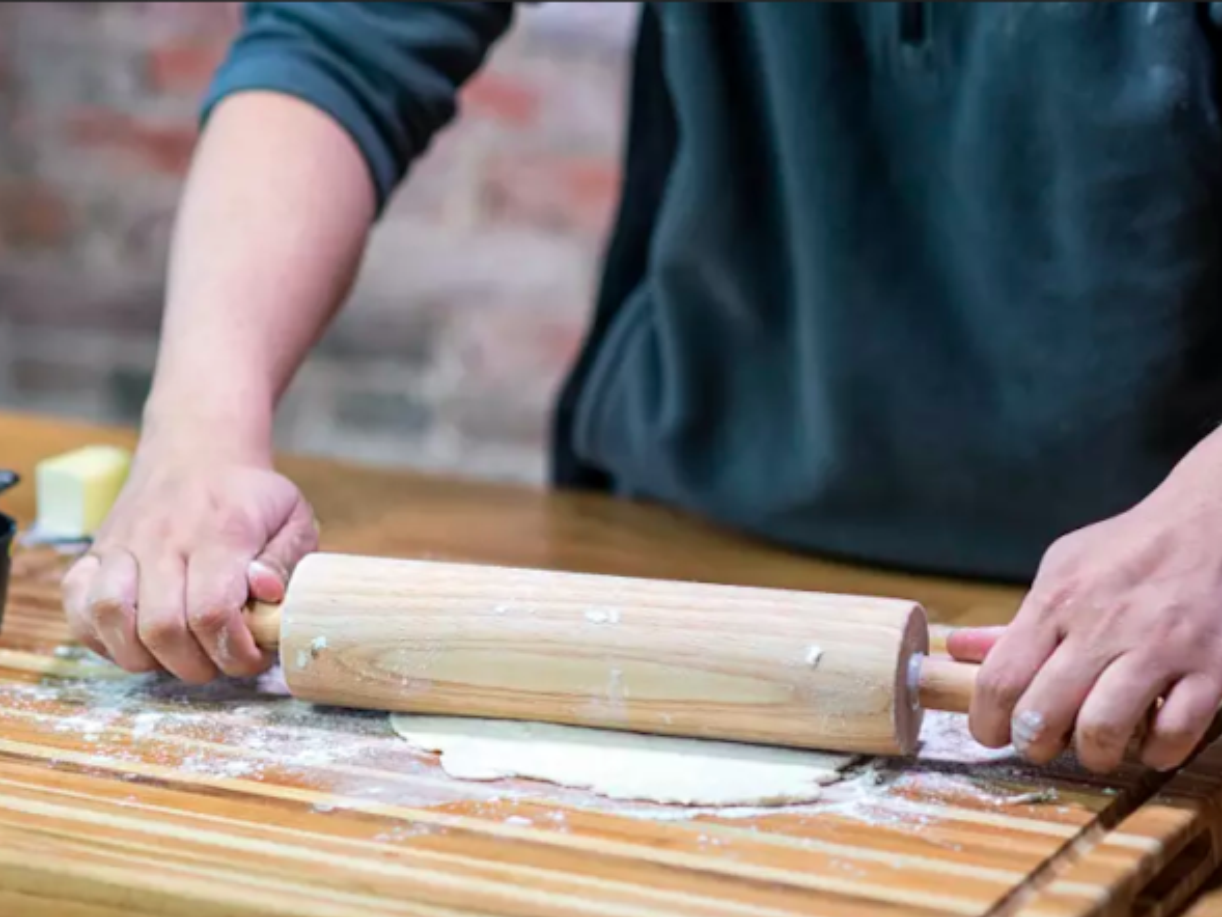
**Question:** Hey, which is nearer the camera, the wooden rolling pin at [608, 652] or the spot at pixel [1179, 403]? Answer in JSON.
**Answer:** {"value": "wooden rolling pin at [608, 652]"}

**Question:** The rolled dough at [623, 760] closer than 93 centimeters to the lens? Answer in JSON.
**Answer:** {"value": false}

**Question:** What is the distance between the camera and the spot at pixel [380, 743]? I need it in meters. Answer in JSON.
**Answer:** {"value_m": 1.314}

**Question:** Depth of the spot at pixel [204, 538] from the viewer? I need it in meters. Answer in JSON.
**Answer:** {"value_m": 1.397}

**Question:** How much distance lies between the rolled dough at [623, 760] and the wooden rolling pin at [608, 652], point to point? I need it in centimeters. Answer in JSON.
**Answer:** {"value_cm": 4.3}

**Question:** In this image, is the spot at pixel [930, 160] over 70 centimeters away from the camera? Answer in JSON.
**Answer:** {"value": true}

